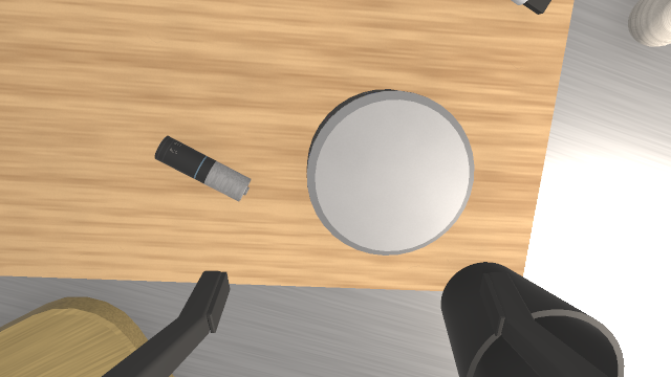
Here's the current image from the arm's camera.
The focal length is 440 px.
Operator: For a student exercise: find the displacement, in the gripper frame, from the fingertips to the ball.
Robot: About 15 cm to the right, 8 cm up and 11 cm forward.
Operator: Looking at the image, how far left or right of the fingertips is the can?
Robot: 2 cm to the right or so.
Operator: What forward advance puts the fingertips level with the cup?
Robot: 5 cm.
Operator: Is the cup on the left or right of the gripper as seen in the photo?
Robot: Right!
Operator: To aim at the battery, where should the TCP go, across and up or down?
Robot: The offset is 8 cm to the left and 1 cm up.
Operator: In the approach direction, what's the distance between the fingertips and the battery?
Robot: I'd say 7 cm.
Operator: How much more forward travel do the fingers need to be level with the can?
Robot: The can is 6 cm ahead.
Operator: Estimate the sideways and vertical offset of the spot at pixel column 358, row 114 from the gripper's line of sight.
Robot: The move is 0 cm to the right and 4 cm up.
